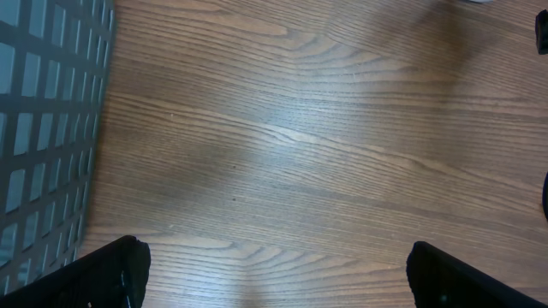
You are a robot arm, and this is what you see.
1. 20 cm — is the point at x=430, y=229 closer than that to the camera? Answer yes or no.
No.
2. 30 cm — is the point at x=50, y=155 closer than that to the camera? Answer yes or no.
Yes.
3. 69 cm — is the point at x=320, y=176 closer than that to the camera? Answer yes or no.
Yes.
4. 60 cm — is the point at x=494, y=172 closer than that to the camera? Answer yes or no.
Yes.
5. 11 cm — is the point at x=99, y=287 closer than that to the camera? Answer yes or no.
Yes.
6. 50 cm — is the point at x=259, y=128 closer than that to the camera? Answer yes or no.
Yes.
